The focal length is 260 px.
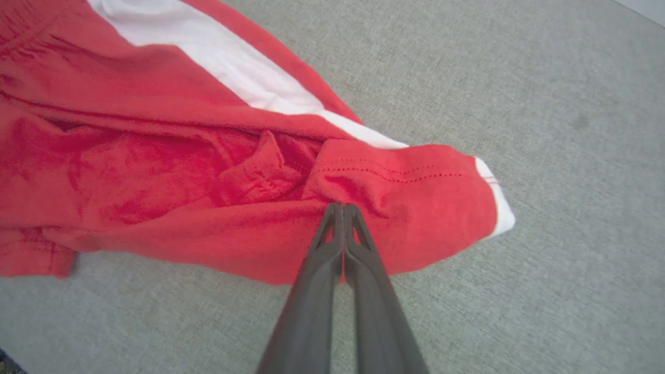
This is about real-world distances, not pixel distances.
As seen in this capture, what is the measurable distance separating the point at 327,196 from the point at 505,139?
0.113 metres

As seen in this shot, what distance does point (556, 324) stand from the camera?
0.398ft

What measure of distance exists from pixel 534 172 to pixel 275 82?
152mm

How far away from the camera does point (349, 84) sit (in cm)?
15.2

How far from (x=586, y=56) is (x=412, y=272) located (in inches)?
7.94

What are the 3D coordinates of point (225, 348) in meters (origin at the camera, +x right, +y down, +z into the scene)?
(-0.051, 0.078, 0.120)

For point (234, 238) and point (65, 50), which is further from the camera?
point (65, 50)

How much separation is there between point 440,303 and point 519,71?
154 mm

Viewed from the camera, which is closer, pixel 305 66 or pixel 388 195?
pixel 388 195

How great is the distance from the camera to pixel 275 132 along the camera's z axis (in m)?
0.127

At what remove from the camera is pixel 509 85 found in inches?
6.26

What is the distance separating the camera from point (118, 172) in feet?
0.407

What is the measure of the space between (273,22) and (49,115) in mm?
133

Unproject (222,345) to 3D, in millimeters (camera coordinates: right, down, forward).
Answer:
(-52, 77, 120)

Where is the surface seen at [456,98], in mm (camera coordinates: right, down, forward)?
(75, -52, 153)

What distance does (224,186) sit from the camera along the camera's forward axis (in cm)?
12.1

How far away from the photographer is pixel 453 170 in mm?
116

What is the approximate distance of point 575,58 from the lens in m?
0.172

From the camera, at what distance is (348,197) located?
4.46 inches

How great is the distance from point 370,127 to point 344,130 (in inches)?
0.90

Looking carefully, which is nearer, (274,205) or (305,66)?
(274,205)
